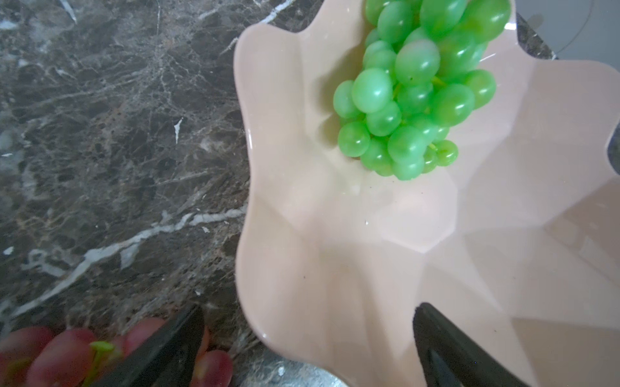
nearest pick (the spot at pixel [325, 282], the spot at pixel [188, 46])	the spot at pixel [325, 282]
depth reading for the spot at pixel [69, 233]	12.0 cm
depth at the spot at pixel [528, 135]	16.4 cm
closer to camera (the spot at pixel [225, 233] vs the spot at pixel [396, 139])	the spot at pixel [396, 139]
